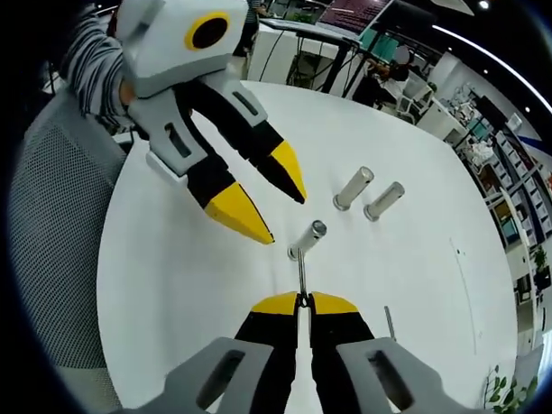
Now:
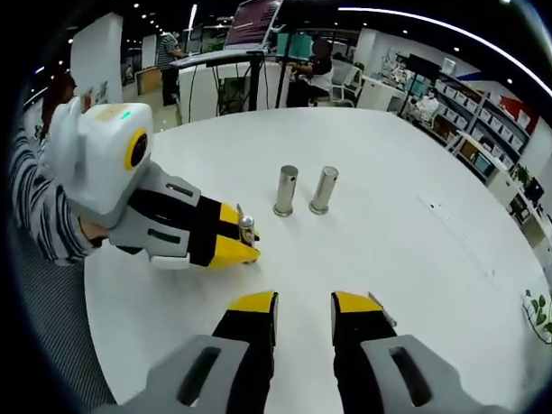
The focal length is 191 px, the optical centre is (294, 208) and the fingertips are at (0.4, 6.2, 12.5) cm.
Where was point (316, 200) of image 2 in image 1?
[373, 207]
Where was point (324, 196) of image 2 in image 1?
[382, 206]
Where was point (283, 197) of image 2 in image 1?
[348, 193]
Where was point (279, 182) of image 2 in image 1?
[352, 178]
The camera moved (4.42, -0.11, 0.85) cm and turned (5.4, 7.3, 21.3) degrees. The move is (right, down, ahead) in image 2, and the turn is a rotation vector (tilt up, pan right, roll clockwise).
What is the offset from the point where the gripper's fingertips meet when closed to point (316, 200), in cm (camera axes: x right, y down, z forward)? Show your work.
In image 1: (373, 207)
Lens distortion: too large to triangulate
Estimated depth ≈ 24.7 cm
Right of the camera = (x − centre x) × depth / focal length = (316 − 294) × 24.7 / 191 = 2.8 cm
Down from the camera = (y − centre y) × depth / focal length = (200 − 208) × 24.7 / 191 = -1.0 cm
From the fingertips = (right, down, depth) − fingertips = (2.8, -1.0, 24.7) − (0.4, 6.2, 12.5) = (2.4, -7.2, 12.2) cm
Between the fingers? no
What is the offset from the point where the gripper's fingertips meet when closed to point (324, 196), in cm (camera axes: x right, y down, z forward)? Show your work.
In image 1: (382, 206)
Lens distortion: too large to triangulate
Estimated depth ≈ 23.6 cm
Right of the camera = (x − centre x) × depth / focal length = (324 − 294) × 23.6 / 191 = 3.7 cm
Down from the camera = (y − centre y) × depth / focal length = (196 − 208) × 23.6 / 191 = -1.5 cm
From the fingertips = (right, down, depth) − fingertips = (3.7, -1.5, 23.6) − (0.4, 6.2, 12.5) = (3.3, -7.7, 11.1) cm
Between the fingers? no
